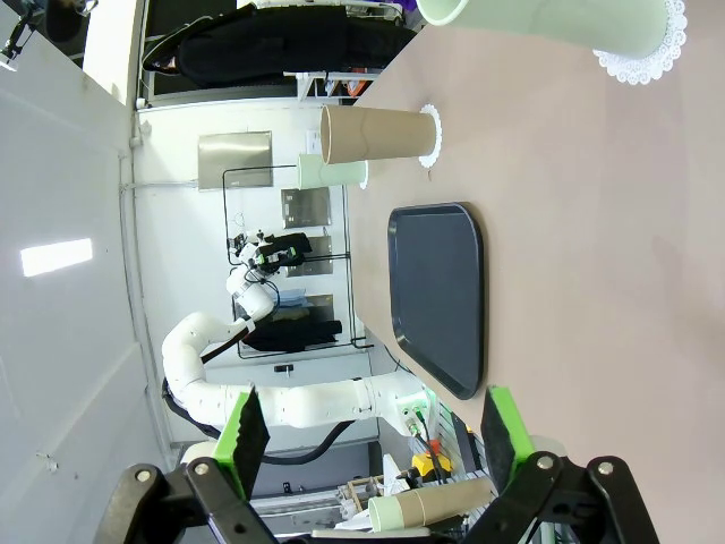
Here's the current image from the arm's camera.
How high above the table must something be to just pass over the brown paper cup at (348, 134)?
Measured up from the table, the highest point of the brown paper cup at (348, 134) is at 155 mm.
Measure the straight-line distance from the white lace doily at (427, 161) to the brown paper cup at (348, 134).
The distance of the white lace doily at (427, 161) from the brown paper cup at (348, 134) is about 140 mm.
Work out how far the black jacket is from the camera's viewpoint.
The distance between the lens and the black jacket is 1904 mm.
